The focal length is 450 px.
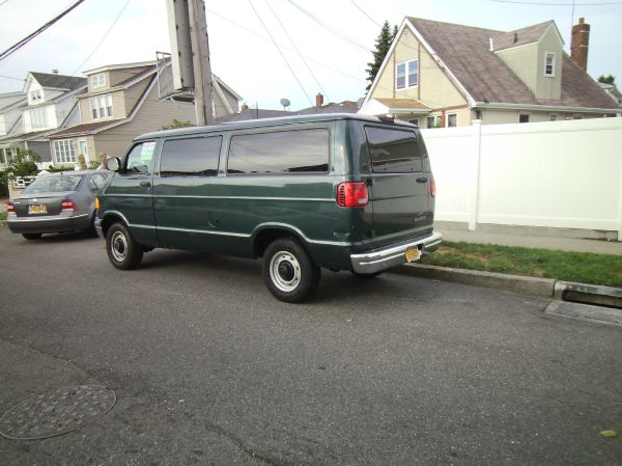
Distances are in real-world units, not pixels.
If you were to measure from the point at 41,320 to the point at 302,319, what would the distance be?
2.91 meters

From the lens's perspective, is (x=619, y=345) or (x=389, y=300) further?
(x=389, y=300)

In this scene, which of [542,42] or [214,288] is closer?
[214,288]

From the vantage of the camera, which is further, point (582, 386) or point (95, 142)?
point (95, 142)

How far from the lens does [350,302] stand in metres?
5.36

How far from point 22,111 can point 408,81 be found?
3593 centimetres

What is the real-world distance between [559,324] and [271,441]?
3.31 metres

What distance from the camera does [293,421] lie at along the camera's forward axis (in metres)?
2.92

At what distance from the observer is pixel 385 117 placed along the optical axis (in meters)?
5.22

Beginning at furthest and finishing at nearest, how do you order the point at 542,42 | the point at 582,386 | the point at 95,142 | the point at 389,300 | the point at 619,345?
the point at 95,142
the point at 542,42
the point at 389,300
the point at 619,345
the point at 582,386

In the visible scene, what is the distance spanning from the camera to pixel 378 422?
2.88 metres

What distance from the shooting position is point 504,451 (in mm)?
2577

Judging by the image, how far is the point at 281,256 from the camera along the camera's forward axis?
535 cm

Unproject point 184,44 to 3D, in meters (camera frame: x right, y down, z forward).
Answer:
(-2.75, -4.09, 9.64)

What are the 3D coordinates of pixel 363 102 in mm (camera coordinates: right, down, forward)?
(3326, -8300, 28366)

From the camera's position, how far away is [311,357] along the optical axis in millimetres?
3868

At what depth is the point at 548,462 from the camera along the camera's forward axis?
249 cm

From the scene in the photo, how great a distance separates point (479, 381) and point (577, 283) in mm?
2810

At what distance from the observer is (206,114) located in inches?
379

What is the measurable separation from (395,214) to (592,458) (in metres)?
3.09

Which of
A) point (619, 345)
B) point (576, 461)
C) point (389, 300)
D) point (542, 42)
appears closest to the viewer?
point (576, 461)

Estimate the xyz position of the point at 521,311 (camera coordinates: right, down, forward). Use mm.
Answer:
(2314, 864, 4937)

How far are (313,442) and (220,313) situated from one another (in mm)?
2582
